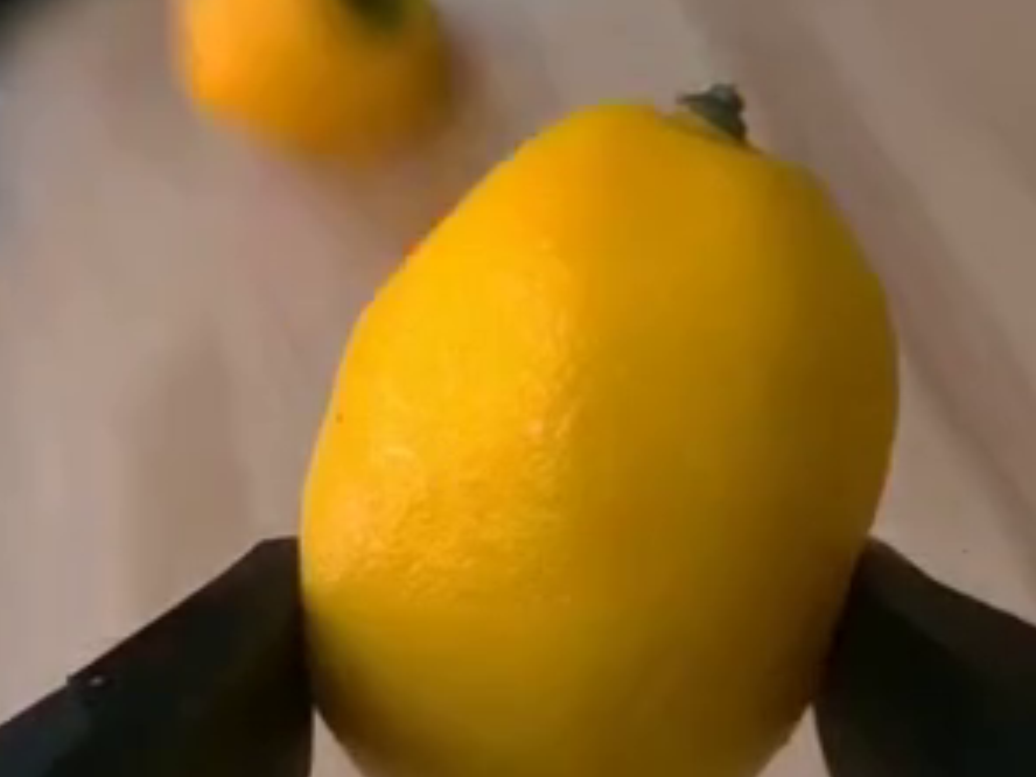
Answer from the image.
The yellow lemon seen at (593,484) is roughly 0.06 m across.
